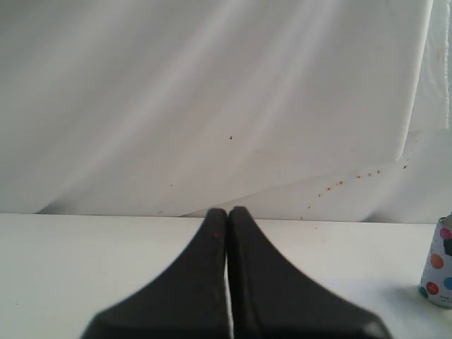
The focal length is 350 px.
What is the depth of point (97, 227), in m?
0.707
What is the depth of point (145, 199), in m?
0.761
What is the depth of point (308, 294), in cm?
6.6
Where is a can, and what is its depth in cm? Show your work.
Location: (435, 286)
Edge pixels: (435, 228), (435, 304)
Apparent span = 304 - 228 = 76 px
Actual span: about 12.6 cm
Distance from the camera = focal length * actual span / apparent span = 350 * 12.6 / 76 = 58.0 cm
